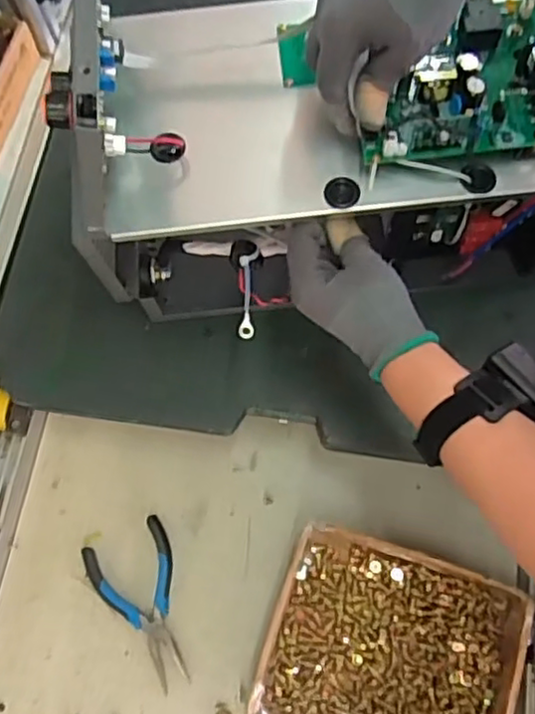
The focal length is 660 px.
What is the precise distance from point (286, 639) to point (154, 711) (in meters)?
0.14

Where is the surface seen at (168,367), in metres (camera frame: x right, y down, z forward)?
(-0.098, 0.010, 0.653)

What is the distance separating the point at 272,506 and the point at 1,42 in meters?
0.59

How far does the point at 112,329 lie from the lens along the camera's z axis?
660mm

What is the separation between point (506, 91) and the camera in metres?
0.48

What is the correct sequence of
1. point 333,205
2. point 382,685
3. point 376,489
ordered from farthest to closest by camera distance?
point 376,489 > point 382,685 > point 333,205

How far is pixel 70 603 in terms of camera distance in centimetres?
66.3

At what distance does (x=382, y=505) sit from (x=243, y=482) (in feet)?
0.48

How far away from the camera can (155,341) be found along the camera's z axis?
65.9cm

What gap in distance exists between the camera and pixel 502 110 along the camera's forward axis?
45.8 cm

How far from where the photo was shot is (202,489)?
2.287ft

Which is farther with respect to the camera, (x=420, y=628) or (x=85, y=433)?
(x=85, y=433)

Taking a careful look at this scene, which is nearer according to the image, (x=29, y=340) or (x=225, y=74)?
(x=225, y=74)

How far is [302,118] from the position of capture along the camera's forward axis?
517mm

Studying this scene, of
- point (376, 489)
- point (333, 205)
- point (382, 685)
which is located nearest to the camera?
point (333, 205)

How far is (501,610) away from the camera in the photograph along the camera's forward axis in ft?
2.06

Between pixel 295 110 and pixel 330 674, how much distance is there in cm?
50.4

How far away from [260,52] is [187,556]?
1.558ft

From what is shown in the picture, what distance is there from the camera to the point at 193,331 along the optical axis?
2.163 ft

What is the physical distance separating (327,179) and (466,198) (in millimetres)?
102

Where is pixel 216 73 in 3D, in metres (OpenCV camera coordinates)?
(-0.041, -0.227, 0.525)

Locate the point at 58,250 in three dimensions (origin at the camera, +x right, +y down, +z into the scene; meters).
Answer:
(-0.207, -0.106, 0.654)
